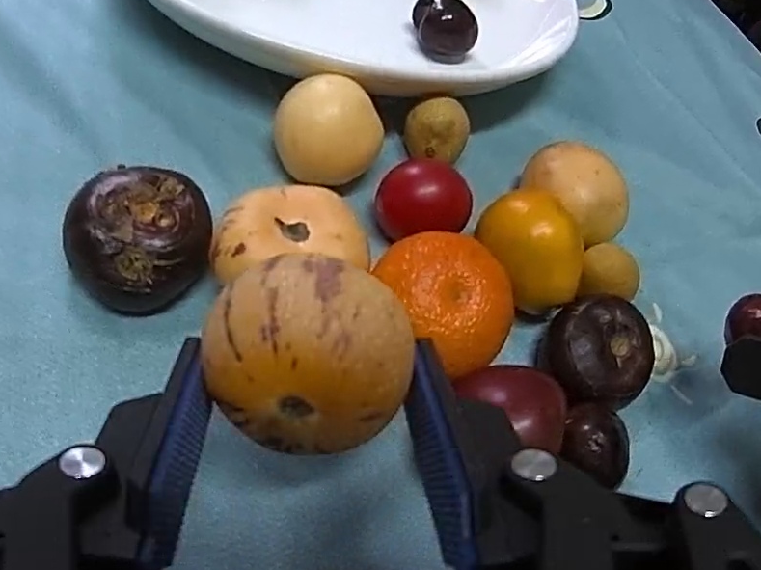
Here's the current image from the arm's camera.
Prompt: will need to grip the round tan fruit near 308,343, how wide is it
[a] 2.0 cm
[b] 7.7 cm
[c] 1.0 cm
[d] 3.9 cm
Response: d

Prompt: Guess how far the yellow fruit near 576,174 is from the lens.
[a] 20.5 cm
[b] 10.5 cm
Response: a

